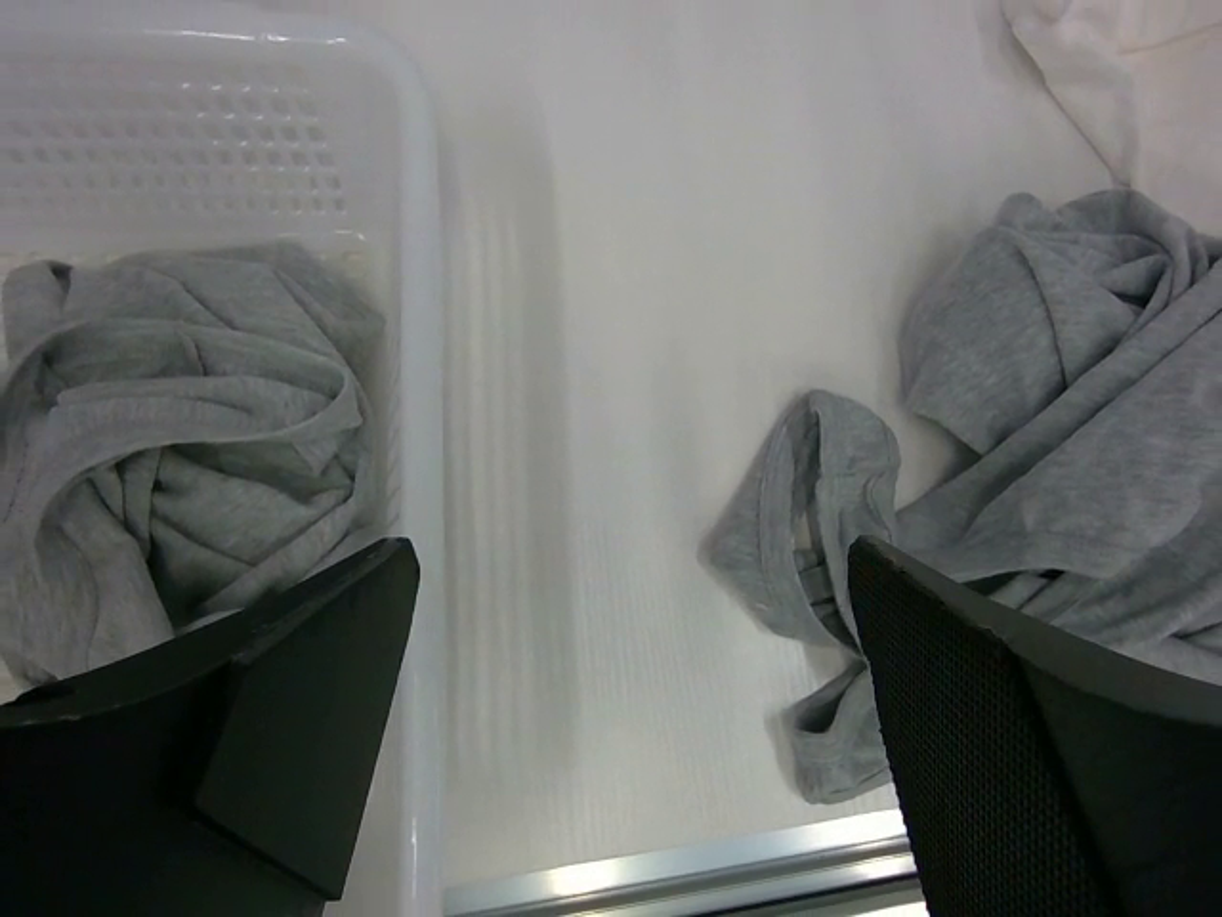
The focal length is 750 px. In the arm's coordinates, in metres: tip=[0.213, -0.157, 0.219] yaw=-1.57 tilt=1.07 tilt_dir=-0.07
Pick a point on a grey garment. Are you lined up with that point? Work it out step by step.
Grey garment: pixel (184, 409)
Going straight down, the gripper lands at: (574, 585)
Error right in the image ≈ -0.144 m
Error up in the image ≈ 0.059 m
Image right, in the arm's axes = (cos(yaw), sin(yaw)) = (cos(-1.57), sin(-1.57)) = (0.001, -1.000)
Image up, in the arm's axes = (-sin(yaw), cos(yaw)) = (1.000, 0.001)
Move = error right × image right + error up × image up = -0.144 × (0.001, -1.000) + 0.059 × (1.000, 0.001) = (0.059, 0.144) m
Goal = tip + move = (0.213, -0.157) + (0.059, 0.144) = (0.272, -0.013) m
Length of the move = √(0.059² + 0.144²) = 0.156 m
Lined up (within 0.02 m)? 0.156 ≥ 0.02, so no
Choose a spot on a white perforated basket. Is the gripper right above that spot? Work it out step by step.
White perforated basket: pixel (163, 125)
Going straight down, the gripper lands at: (574, 585)
Error right in the image ≈ -0.171 m
Error up in the image ≈ 0.180 m
Image right, in the arm's axes = (cos(yaw), sin(yaw)) = (cos(-1.57), sin(-1.57)) = (0.001, -1.000)
Image up, in the arm's axes = (-sin(yaw), cos(yaw)) = (1.000, 0.001)
Move = error right × image right + error up × image up = -0.171 × (0.001, -1.000) + 0.180 × (1.000, 0.001) = (0.180, 0.171) m
Goal = tip + move = (0.213, -0.157) + (0.180, 0.171) = (0.393, 0.014) m
Length of the move = √(0.180² + 0.171²) = 0.248 m
Lined up (within 0.02 m)? 0.248 ≥ 0.02, so no
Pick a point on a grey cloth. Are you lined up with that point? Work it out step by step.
Grey cloth: pixel (1062, 348)
Going straight down, the gripper lands at: (574, 585)
Error right in the image ≈ 0.215 m
Error up in the image ≈ 0.104 m
Image right, in the arm's axes = (cos(yaw), sin(yaw)) = (cos(-1.57), sin(-1.57)) = (0.001, -1.000)
Image up, in the arm's axes = (-sin(yaw), cos(yaw)) = (1.000, 0.001)
Move = error right × image right + error up × image up = 0.215 × (0.001, -1.000) + 0.104 × (1.000, 0.001) = (0.104, -0.215) m
Goal = tip + move = (0.213, -0.157) + (0.104, -0.215) = (0.317, -0.372) m
Length of the move = √(0.104² + (-0.215)²) = 0.239 m
Lined up (within 0.02 m)? 0.239 ≥ 0.02, so no
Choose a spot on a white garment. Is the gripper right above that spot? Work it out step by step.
White garment: pixel (1131, 67)
Going straight down, the gripper lands at: (574, 585)
Error right in the image ≈ 0.292 m
Error up in the image ≈ 0.273 m
Image right, in the arm's axes = (cos(yaw), sin(yaw)) = (cos(-1.57), sin(-1.57)) = (0.001, -1.000)
Image up, in the arm's axes = (-sin(yaw), cos(yaw)) = (1.000, 0.001)
Move = error right × image right + error up × image up = 0.292 × (0.001, -1.000) + 0.273 × (1.000, 0.001) = (0.273, -0.292) m
Goal = tip + move = (0.213, -0.157) + (0.273, -0.292) = (0.486, -0.449) m
Length of the move = √(0.273² + (-0.292)²) = 0.400 m
Lined up (within 0.02 m)? 0.400 ≥ 0.02, so no
